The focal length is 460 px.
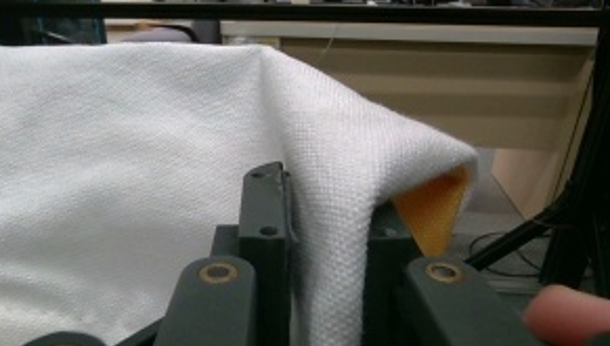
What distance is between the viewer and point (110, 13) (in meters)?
1.128

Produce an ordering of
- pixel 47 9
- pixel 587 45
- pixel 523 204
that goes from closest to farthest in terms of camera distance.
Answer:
pixel 47 9 < pixel 587 45 < pixel 523 204

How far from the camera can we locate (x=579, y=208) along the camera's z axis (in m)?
1.284

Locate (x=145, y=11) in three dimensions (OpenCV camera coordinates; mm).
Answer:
(-400, -405, 1133)

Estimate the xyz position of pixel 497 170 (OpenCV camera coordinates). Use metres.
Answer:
(0.908, -0.008, 2.205)

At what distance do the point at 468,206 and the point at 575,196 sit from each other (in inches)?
28.29

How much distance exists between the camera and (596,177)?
4.035 feet

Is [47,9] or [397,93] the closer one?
[47,9]

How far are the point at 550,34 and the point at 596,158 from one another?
0.476 metres

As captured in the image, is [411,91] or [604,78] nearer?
[604,78]

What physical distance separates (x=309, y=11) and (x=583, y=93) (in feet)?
3.246

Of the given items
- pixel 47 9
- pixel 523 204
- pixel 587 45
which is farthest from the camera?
pixel 523 204

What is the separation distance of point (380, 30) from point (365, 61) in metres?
0.112

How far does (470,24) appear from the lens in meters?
1.136

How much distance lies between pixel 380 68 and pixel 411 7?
0.428m

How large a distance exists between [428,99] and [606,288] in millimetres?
768

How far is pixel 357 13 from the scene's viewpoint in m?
1.146

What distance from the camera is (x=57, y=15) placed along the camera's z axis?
1123 millimetres

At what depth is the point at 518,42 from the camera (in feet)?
4.915

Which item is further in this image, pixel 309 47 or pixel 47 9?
pixel 309 47

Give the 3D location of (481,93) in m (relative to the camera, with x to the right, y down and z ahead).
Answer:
(0.596, -0.270, 1.591)

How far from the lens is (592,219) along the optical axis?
1.272 meters

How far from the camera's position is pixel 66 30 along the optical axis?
169.5 cm
